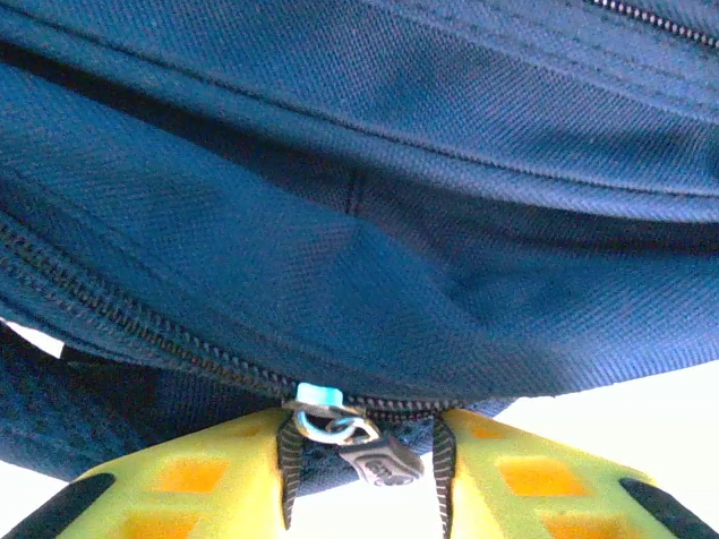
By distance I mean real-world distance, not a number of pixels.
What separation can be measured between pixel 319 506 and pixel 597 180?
0.13 metres

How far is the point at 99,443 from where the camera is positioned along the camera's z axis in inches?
3.08

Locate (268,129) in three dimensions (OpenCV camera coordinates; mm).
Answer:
(-16, -25, 78)

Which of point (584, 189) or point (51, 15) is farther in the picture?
point (584, 189)

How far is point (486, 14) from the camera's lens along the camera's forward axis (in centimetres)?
8.3

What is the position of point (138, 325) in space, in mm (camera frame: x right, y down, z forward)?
(-37, 9, 73)

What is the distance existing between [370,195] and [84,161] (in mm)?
49

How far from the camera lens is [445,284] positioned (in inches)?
3.66

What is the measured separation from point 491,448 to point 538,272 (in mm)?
41

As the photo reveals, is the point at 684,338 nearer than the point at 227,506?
No

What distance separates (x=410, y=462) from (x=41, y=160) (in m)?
0.09

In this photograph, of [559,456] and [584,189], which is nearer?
[559,456]

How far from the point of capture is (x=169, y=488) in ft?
0.20

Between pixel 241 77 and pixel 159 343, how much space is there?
47mm

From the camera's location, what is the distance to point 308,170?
8.4 centimetres

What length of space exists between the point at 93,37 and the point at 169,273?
1.57 inches

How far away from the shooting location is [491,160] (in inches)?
3.43

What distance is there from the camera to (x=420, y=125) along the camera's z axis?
0.275ft

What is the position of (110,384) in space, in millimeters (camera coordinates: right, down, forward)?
(-50, 23, 87)

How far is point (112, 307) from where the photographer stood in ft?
0.24

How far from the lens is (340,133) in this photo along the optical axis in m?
0.08
